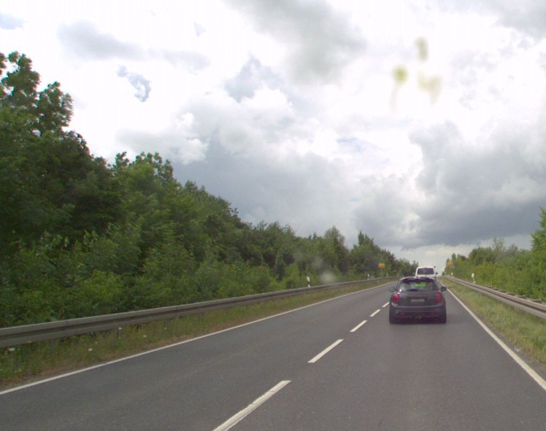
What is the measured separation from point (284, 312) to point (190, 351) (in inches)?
383

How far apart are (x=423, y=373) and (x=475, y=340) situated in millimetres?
3881

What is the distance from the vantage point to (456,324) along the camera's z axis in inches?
531

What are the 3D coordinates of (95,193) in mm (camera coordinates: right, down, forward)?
(-6912, -774, 23873)

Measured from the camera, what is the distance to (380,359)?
27.5 feet

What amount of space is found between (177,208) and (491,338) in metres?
27.1

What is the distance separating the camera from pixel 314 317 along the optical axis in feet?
58.4

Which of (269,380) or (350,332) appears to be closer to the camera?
(269,380)

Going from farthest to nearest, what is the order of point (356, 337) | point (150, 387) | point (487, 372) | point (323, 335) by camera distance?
point (323, 335) > point (356, 337) > point (150, 387) > point (487, 372)

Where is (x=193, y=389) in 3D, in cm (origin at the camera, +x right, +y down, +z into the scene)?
(-100, 232, 705)

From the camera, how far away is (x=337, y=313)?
19.4 meters

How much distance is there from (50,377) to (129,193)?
86.7ft

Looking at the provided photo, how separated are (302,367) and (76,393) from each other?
3084 millimetres

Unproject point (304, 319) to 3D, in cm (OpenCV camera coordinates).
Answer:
(117, 351, 1722)

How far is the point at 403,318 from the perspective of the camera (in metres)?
13.6

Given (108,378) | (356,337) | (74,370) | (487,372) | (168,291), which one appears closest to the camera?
(487,372)

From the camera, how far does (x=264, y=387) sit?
22.7 feet

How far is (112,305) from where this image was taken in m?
15.5

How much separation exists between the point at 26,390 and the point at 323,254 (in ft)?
144

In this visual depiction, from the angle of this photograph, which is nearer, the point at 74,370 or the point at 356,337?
the point at 74,370

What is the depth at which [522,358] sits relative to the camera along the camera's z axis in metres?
7.65

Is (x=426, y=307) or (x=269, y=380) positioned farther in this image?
(x=426, y=307)

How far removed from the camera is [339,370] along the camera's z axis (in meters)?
7.72
